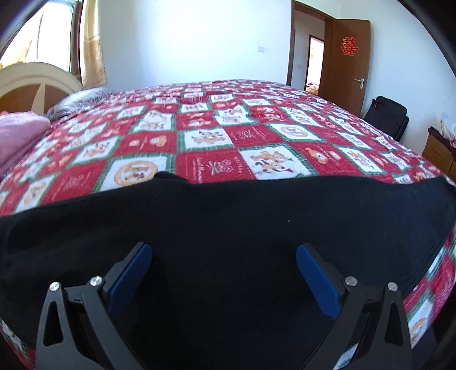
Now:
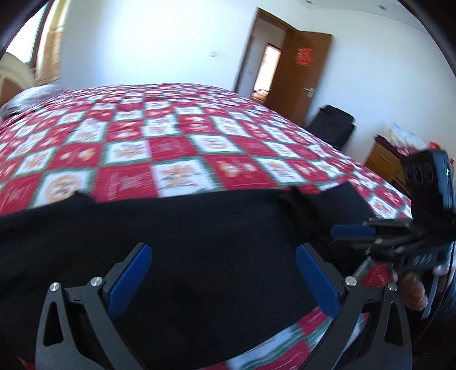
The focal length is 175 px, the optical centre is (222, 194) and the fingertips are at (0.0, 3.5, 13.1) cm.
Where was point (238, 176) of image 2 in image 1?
[328, 163]
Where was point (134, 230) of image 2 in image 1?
[243, 214]
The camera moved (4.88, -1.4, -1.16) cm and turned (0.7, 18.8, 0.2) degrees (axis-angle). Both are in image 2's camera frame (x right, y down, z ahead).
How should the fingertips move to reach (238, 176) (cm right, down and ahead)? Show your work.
In image 1: (328, 163)
Lens distortion: too large to triangulate
Depth by eye ≈ 26.2 cm
Right of the camera = (x - centre x) * depth / focal length = (238 - 222) * 26.2 / 175 = 2.4 cm
Down from the camera = (y - centre y) * depth / focal length = (176 - 194) * 26.2 / 175 = -2.7 cm
Offset = (right, down, depth) - fingertips = (2.4, -2.7, 26.2) - (0.0, 3.5, 13.1) = (2.4, -6.2, 13.1) cm
Is that point where the fingertips would close? no
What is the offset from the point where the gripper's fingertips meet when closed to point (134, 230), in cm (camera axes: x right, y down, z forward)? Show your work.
In image 1: (243, 214)
Lens distortion: too large to triangulate
Depth by eye ≈ 13.4 cm
Right of the camera ≈ -7.5 cm
Down from the camera ≈ 3.1 cm
Offset = (right, down, depth) - fingertips = (-7.5, 3.1, 13.4) - (0.0, 3.5, 13.1) = (-7.5, -0.4, 0.3) cm
Is that point where the fingertips would close? no
